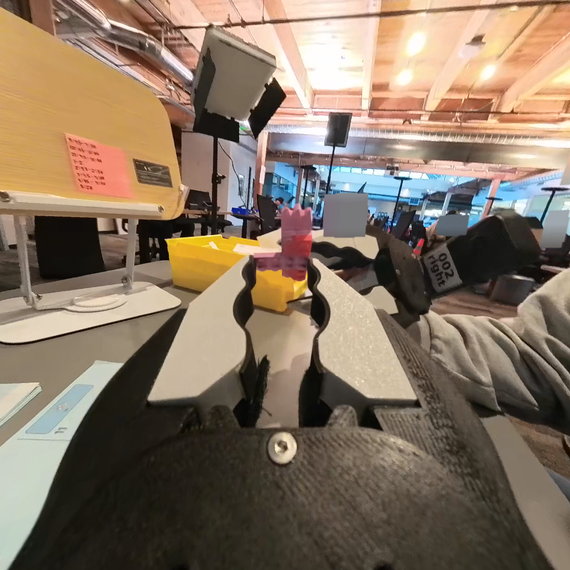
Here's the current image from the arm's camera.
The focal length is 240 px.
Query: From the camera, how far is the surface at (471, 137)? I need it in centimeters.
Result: ~466.0 centimeters
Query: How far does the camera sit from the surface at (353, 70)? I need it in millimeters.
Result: ~4362 millimeters
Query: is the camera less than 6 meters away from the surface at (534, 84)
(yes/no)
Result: yes
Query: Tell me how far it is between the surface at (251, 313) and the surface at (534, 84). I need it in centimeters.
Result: ~583.4 centimeters
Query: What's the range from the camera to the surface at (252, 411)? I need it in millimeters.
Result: ~233 millimeters
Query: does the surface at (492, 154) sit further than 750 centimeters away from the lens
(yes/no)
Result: no
